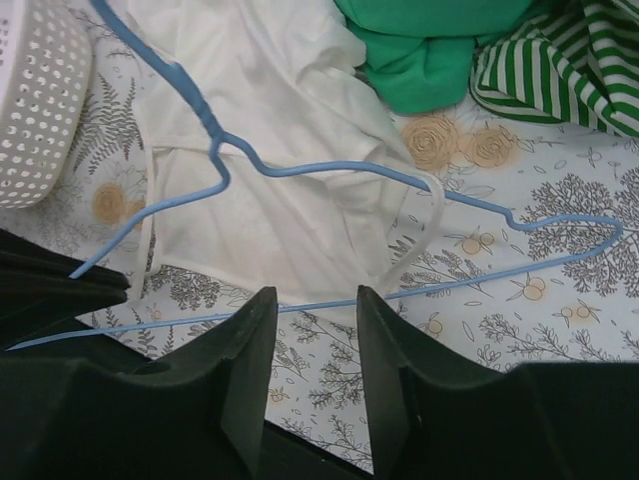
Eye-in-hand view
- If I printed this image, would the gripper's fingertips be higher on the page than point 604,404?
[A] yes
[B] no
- A
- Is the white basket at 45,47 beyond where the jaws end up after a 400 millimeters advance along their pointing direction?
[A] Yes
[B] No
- B
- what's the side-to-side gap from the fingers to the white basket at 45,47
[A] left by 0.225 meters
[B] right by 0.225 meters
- A
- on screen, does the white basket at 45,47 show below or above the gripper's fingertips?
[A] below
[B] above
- B
